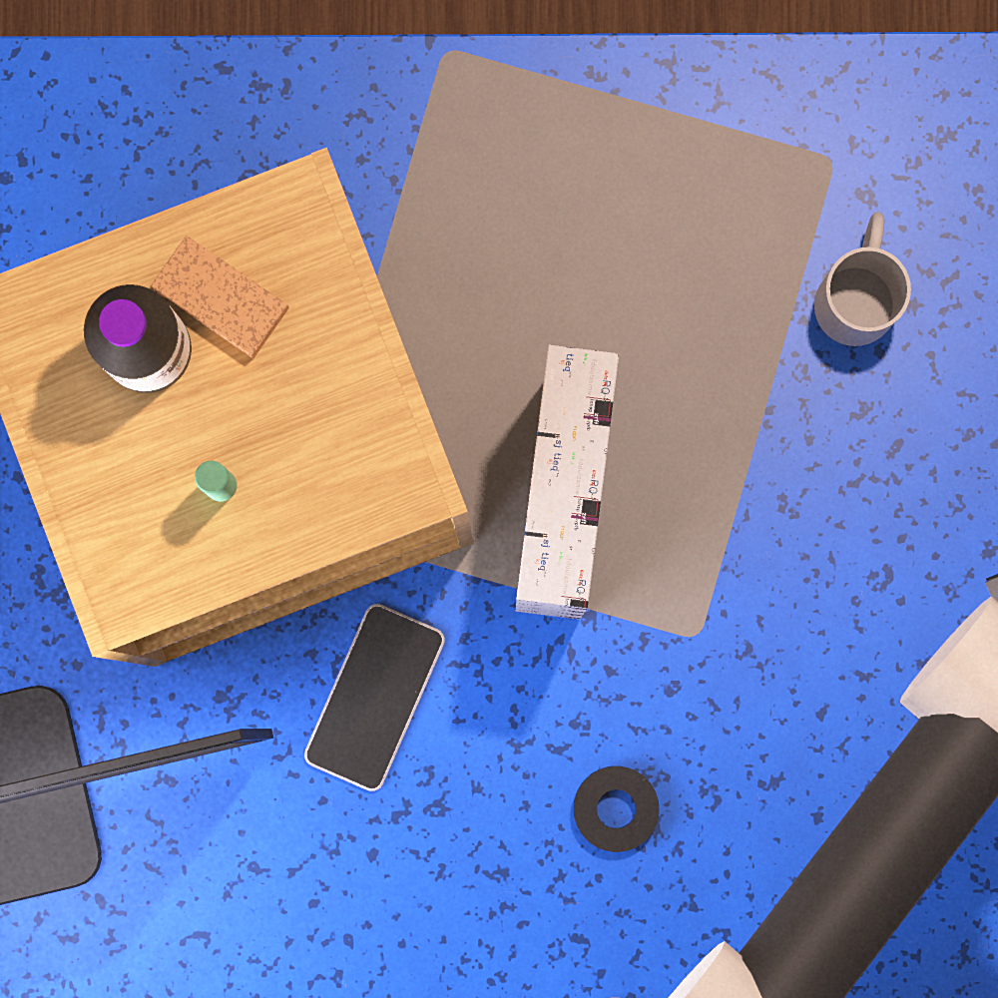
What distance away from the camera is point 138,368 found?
2.38m

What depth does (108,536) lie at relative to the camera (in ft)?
8.20

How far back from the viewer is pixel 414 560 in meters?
2.93

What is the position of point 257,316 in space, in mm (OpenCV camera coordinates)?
(-169, -128, 2489)

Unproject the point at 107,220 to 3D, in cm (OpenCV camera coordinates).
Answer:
(-32.8, -23.3, 296.3)

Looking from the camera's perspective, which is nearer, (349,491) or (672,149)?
(349,491)

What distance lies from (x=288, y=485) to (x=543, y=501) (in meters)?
0.24

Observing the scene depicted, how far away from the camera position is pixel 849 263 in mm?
2921

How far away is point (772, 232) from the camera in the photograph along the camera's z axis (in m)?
2.96

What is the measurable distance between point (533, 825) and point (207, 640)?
31.1 cm

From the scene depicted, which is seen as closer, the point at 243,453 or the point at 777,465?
the point at 243,453

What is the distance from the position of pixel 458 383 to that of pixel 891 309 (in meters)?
0.37

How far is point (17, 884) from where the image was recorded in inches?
114.88

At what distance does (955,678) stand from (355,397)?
1.542 feet

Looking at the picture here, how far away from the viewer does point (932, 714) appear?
2388mm

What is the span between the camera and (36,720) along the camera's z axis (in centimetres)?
292.7

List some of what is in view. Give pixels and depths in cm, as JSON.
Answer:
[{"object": "phone", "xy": [374, 698], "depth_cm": 292.9}, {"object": "cylinder", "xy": [216, 480], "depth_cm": 241.3}]
